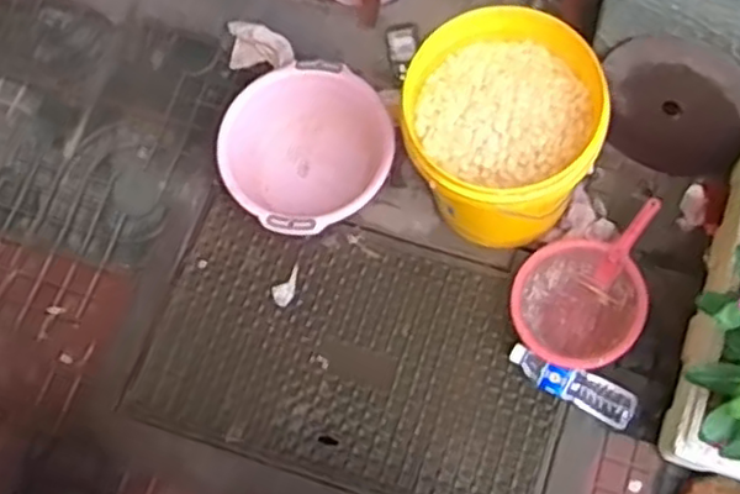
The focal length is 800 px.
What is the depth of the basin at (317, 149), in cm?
148.4
